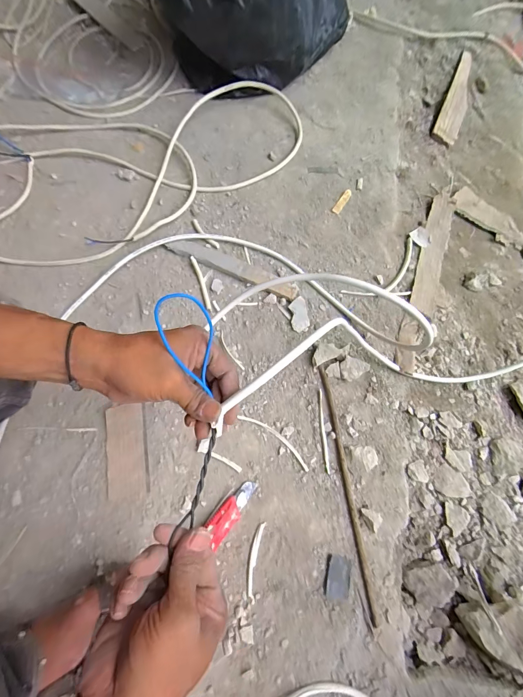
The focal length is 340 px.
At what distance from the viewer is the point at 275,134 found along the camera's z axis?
2.396ft

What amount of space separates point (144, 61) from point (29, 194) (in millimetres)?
451

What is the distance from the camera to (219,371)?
12.42 inches

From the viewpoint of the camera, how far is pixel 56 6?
2.659 feet

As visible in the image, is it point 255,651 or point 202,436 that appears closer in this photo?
point 202,436

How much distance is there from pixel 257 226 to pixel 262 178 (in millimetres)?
114

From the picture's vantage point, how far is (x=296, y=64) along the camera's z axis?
724 mm

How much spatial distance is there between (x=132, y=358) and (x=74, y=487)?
343 mm

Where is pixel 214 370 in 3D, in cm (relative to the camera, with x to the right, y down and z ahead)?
(-4.5, 2.1, 31.8)

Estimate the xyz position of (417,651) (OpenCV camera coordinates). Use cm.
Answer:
(21.9, 42.8, 47.7)

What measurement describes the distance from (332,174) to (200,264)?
0.34 meters

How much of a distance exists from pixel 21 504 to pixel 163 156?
0.68 m

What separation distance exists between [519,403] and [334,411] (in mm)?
308

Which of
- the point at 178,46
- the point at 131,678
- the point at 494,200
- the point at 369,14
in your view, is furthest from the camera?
the point at 369,14

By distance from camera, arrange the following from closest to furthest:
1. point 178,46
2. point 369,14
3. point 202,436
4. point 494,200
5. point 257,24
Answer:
point 202,436 < point 257,24 < point 494,200 < point 178,46 < point 369,14

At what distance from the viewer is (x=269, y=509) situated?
1.617 ft

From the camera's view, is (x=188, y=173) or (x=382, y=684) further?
(x=188, y=173)

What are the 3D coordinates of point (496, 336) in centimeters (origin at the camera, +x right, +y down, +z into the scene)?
(41.7, -2.2, 60.1)

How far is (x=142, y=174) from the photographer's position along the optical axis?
2.263ft

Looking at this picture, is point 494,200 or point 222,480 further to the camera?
point 494,200

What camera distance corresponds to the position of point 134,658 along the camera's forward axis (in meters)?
0.22

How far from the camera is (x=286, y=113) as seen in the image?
751mm

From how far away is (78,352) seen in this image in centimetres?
27.7
